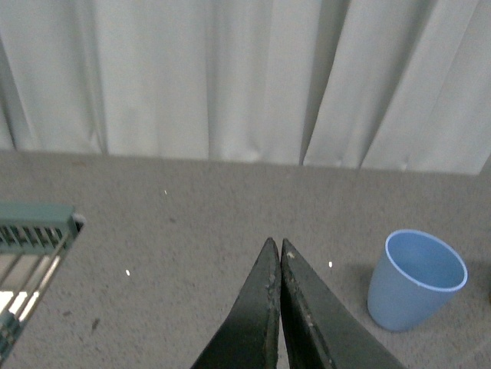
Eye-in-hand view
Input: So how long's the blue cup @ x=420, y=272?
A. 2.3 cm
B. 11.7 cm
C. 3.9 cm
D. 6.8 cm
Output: B.
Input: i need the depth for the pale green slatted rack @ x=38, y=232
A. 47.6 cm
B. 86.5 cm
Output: A.
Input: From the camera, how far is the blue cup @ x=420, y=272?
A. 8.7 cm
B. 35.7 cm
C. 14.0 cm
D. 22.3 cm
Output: B.
